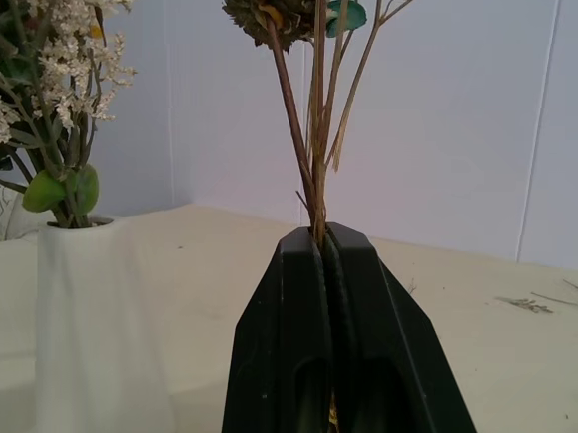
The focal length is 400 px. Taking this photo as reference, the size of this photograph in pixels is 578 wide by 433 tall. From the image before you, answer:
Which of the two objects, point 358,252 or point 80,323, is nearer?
point 358,252

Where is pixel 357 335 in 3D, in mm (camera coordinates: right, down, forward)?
(11, 19, 61)

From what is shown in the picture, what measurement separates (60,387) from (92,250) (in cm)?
7.4

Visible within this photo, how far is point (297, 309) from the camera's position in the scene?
0.064m

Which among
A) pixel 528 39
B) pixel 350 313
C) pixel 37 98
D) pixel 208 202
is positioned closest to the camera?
pixel 350 313

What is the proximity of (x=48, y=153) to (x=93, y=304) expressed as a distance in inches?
3.13

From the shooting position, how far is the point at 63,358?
0.201 m

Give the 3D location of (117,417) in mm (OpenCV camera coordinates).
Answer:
(-93, 109, 209)

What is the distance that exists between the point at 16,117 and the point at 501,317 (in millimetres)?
462

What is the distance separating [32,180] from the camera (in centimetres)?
18.2

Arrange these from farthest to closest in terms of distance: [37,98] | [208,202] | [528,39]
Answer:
[208,202]
[528,39]
[37,98]

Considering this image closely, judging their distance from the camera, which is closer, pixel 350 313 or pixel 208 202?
pixel 350 313

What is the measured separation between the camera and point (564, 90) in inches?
19.64

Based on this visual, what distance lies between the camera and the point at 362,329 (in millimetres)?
61

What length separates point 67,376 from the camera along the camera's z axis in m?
0.202

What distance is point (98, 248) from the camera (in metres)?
0.203

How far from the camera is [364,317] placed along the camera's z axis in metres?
0.063

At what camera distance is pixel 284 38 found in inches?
4.21

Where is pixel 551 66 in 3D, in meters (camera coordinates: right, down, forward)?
(0.335, -0.192, 0.499)

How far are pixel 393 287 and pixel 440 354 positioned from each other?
13 mm

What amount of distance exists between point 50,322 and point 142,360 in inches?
2.07

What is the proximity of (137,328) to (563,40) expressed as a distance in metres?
0.576

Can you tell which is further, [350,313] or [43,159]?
[43,159]
